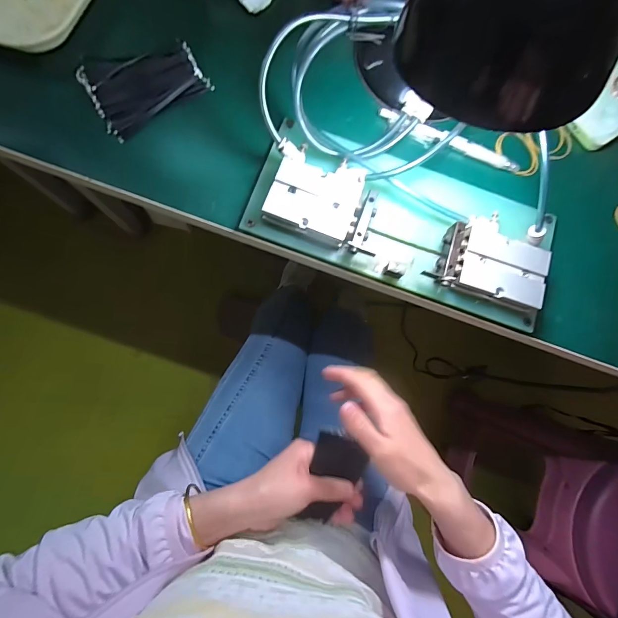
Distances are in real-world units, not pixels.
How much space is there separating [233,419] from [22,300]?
137.3 cm

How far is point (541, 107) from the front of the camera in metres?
0.178

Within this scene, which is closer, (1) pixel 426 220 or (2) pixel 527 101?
(2) pixel 527 101

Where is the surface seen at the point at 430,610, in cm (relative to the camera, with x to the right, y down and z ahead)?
(10.4, 25.8, 29.6)

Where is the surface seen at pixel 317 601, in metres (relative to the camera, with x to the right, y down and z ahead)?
(0.006, 0.200, 0.236)

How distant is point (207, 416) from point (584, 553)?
642mm

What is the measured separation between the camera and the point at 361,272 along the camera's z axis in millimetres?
312

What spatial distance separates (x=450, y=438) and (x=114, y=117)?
0.974 m

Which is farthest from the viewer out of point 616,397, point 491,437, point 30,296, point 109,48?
point 30,296

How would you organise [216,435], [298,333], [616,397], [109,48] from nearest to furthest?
[109,48] < [216,435] < [298,333] < [616,397]

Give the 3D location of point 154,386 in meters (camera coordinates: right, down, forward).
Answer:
(-0.481, 0.240, 1.075)

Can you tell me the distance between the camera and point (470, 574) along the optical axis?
287mm

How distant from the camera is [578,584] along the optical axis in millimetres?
559

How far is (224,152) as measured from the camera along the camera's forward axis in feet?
1.066

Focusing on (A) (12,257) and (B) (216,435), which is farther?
(A) (12,257)

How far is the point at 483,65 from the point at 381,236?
0.157 metres

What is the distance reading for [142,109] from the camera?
0.322 meters

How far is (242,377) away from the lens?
1.705 feet

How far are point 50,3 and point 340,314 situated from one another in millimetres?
491

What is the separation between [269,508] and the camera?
12.52 inches

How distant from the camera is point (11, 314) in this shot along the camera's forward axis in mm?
1414

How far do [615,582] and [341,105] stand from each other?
0.784 meters

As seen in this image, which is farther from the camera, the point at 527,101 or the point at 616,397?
the point at 616,397
